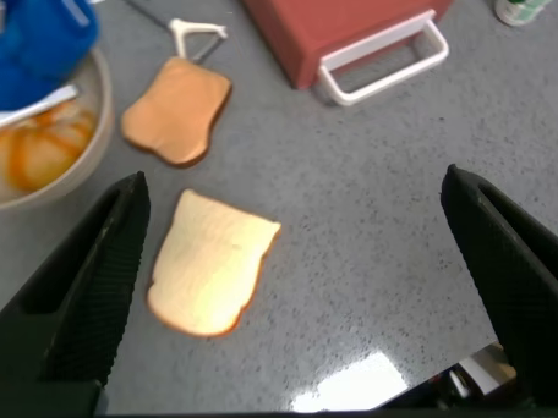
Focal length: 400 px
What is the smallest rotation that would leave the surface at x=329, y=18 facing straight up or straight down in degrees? 9°
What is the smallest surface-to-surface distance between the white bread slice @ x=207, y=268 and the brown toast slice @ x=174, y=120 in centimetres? 2.7 centimeters
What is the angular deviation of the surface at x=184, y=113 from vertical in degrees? 88°
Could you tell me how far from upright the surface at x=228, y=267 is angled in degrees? 89°
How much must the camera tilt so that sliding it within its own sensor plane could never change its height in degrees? 15°
